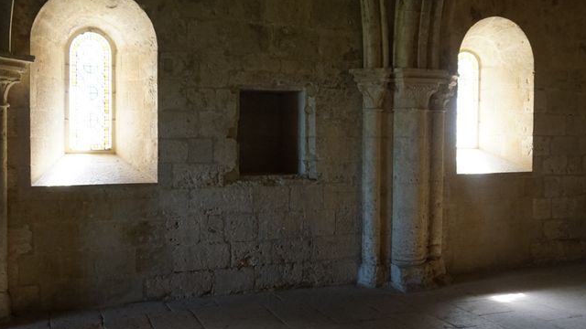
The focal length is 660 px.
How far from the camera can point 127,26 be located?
6465mm

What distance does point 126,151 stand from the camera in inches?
266

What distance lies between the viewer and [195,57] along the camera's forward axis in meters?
6.31

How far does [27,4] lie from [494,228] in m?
5.51

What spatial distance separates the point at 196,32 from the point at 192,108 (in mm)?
721

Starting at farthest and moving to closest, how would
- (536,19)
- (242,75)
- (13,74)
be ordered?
1. (536,19)
2. (242,75)
3. (13,74)

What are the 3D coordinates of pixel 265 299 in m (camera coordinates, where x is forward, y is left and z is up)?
(6.38, 0.26, -1.30)

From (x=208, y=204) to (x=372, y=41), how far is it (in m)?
2.35

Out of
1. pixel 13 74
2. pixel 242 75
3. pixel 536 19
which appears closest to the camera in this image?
pixel 13 74

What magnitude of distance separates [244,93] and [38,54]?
207 cm

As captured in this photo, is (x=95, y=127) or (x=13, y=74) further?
(x=95, y=127)

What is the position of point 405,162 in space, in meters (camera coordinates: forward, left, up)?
(6.85, -1.17, 0.02)

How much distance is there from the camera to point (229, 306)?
20.1 ft

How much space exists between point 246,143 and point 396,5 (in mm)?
2181

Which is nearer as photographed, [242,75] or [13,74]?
[13,74]

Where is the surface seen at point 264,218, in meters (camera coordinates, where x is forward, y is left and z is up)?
(6.67, 0.29, -0.55)

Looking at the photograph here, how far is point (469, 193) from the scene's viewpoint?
24.9ft

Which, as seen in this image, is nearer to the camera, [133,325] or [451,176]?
[133,325]

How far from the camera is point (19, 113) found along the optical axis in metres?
5.79

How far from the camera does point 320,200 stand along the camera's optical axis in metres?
6.90

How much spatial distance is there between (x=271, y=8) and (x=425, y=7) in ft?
5.15

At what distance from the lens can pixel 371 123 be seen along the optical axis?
6884 mm

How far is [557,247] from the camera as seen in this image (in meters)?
8.14
